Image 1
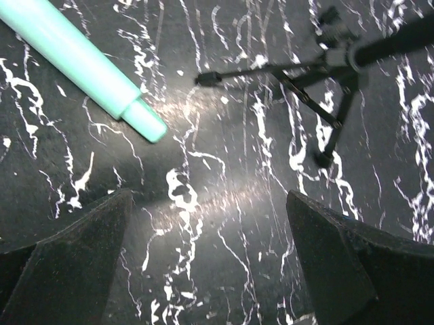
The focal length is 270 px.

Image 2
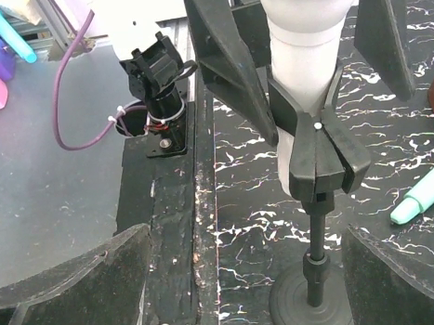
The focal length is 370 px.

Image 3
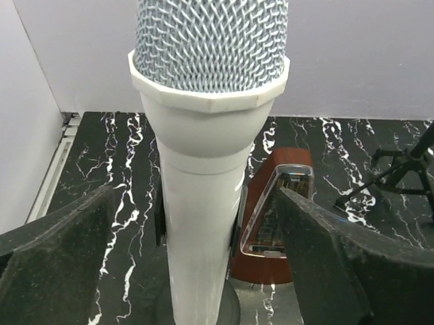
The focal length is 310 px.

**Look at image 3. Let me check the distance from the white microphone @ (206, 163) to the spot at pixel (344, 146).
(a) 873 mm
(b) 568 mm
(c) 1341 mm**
(b)

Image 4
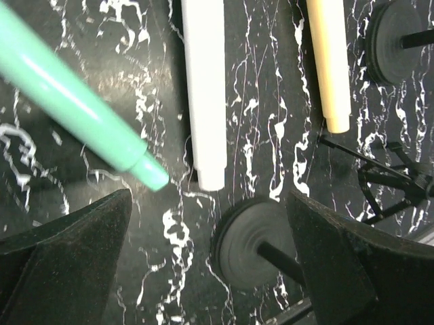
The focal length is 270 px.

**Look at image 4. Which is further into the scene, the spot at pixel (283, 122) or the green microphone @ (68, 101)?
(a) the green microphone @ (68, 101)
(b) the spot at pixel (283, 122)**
(b)

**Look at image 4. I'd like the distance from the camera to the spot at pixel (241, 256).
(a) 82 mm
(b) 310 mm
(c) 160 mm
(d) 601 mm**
(b)

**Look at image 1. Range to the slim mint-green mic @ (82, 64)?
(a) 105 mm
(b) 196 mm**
(b)

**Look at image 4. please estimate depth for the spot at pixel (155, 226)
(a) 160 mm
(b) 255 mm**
(b)

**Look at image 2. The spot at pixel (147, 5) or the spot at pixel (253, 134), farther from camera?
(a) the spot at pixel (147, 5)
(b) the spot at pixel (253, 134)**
(a)

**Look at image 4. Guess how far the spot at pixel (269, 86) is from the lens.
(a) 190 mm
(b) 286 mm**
(b)

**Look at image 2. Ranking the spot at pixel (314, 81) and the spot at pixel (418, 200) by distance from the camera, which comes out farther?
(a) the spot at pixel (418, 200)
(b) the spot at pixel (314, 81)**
(a)

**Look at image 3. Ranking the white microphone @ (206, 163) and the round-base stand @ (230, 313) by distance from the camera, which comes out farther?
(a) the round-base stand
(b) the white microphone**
(a)

